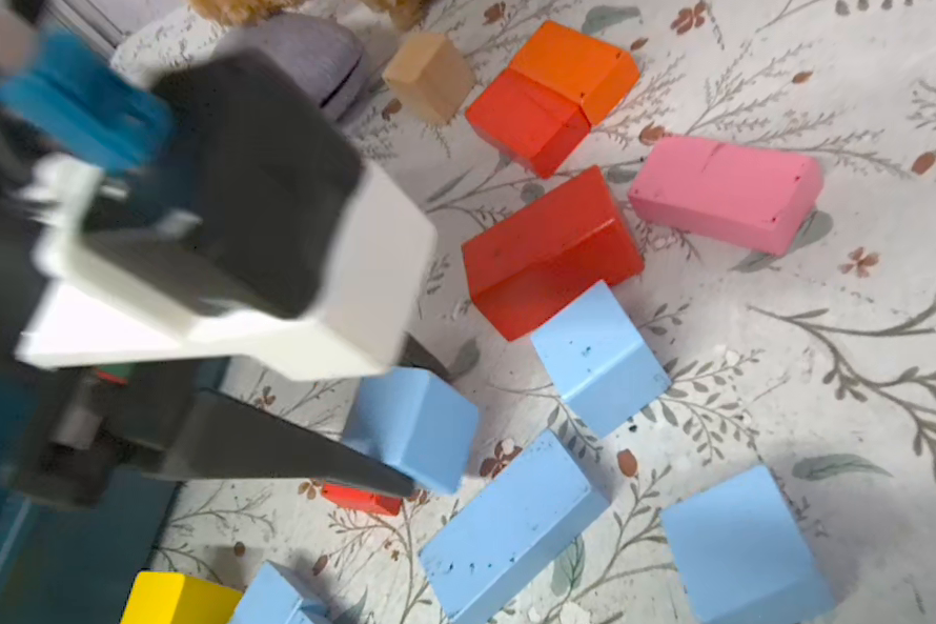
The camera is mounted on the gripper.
Operator: Compared with the spot now at the image centre, does the pink brick at x=728, y=192 slip out of the picture later or earlier when the camera turns right? Answer in JSON.
Robot: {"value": "later"}
Operator: Would the pink brick at x=728, y=192 be on the left or right hand side of a person looking over the camera's shoulder? Answer in JSON.
Robot: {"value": "right"}
